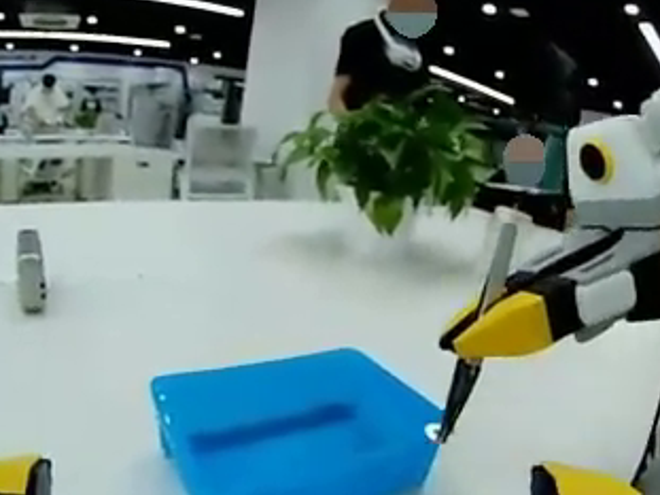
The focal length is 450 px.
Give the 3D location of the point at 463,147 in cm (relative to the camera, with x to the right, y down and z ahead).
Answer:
(24.7, -18.2, 78.4)

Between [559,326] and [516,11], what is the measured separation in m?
4.425

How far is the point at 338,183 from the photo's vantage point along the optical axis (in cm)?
85.2

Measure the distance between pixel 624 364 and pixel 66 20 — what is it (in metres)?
6.208

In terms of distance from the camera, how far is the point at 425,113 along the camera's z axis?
2.549ft

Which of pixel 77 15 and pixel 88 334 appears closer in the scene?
pixel 88 334

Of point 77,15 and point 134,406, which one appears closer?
point 134,406

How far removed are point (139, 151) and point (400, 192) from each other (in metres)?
2.317

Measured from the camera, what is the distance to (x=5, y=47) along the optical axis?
13.691 ft

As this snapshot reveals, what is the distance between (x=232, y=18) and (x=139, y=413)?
5.699 metres

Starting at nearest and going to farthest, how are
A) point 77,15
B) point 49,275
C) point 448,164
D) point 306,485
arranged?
1. point 306,485
2. point 49,275
3. point 448,164
4. point 77,15

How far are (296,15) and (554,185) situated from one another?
244.8cm

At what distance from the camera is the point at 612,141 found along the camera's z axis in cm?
20.9

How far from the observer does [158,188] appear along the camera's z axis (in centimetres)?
262.6

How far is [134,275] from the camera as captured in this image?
0.582m

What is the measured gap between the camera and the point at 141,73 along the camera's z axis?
5.012 metres

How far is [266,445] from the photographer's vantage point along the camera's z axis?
11.59 inches

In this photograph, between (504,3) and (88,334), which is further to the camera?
(504,3)

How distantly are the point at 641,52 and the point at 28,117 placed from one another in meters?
6.814

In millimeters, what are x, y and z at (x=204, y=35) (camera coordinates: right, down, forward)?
(-1559, -2724, 5105)

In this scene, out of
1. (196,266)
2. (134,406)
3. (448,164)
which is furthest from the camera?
(448,164)

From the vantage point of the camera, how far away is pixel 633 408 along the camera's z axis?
38.8cm

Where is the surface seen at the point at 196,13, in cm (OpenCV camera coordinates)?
(-162.9, -294.2, 488.9)
